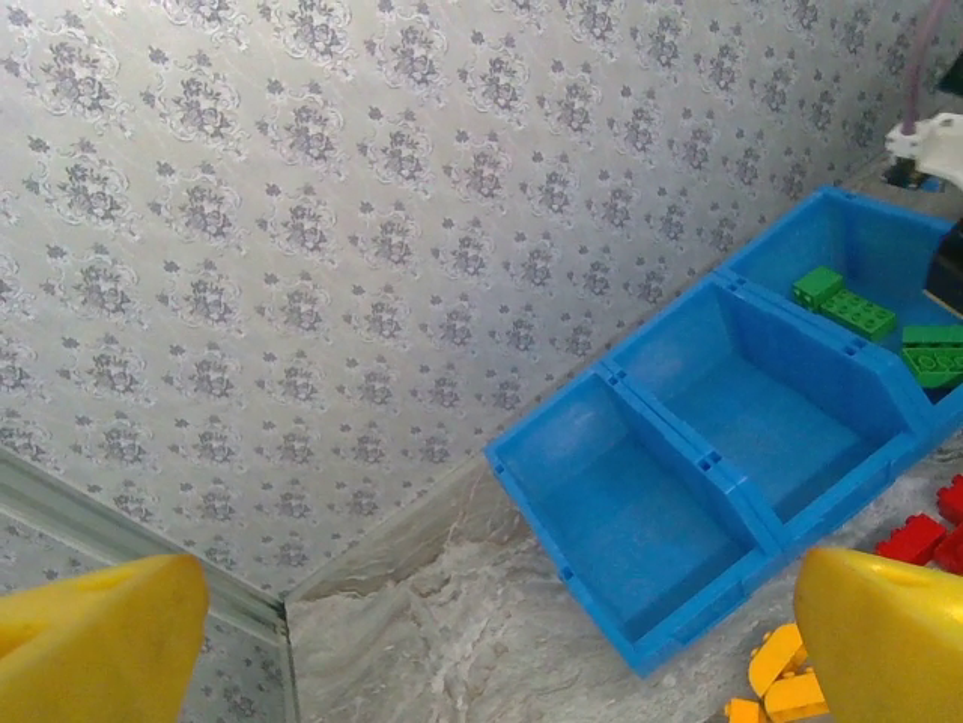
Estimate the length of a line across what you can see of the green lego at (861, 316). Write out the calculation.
Physical size: about 6.6 cm
Edge pixels: (829, 300), (890, 331)
Apparent size = sqrt((890 - 829)^2 + (331 - 300)^2) = 68 px
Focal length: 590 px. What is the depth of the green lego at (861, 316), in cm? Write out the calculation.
Depth = focal length * physical size / apparent size = 590 * 6.6 / 68 = 57.3 cm
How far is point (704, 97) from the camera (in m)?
0.65
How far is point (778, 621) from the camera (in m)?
0.48
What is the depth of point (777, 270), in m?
0.63
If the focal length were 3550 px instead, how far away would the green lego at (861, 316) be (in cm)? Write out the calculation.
Depth = focal length * physical size / apparent size = 3550 * 6.6 / 68 = 344.6 cm
